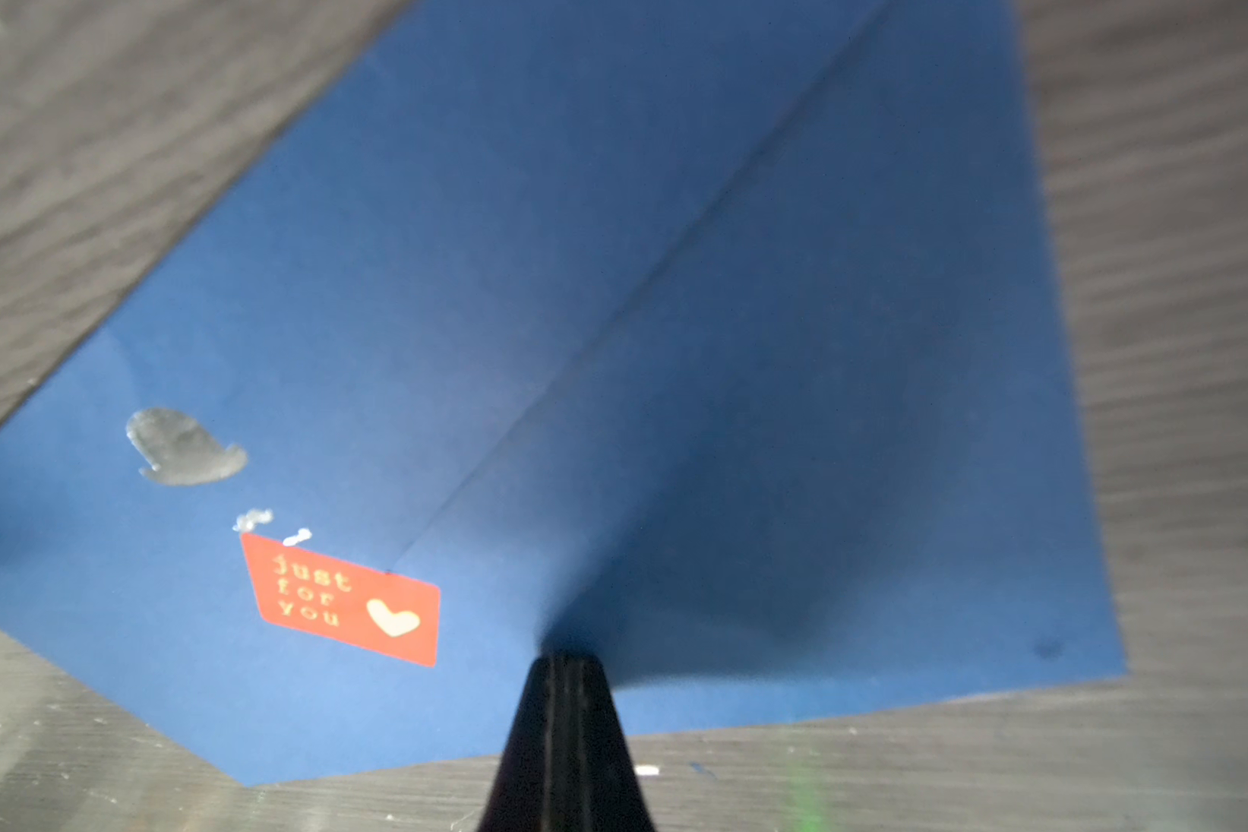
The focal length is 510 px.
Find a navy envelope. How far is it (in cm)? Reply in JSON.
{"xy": [586, 288], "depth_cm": 5.5}
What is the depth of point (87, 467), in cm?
8.6
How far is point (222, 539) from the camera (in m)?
0.09
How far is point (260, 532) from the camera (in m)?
0.09
